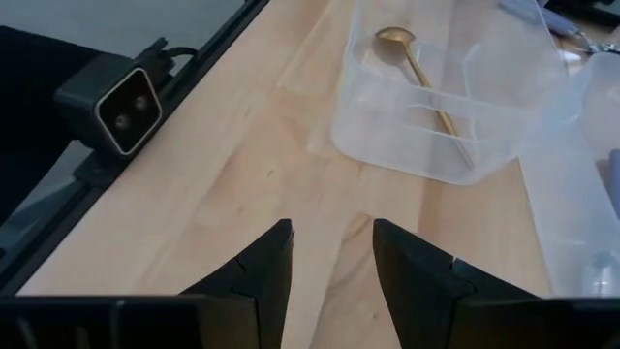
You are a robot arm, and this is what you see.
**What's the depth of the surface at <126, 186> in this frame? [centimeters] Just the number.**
20.2

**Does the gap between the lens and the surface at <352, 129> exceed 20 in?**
nope

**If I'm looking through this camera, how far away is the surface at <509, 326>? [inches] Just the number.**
1.9

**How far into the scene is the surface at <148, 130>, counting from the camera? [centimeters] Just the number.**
21.2

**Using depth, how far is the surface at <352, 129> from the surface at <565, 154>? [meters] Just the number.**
0.209

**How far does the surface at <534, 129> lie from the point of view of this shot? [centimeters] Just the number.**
18.1

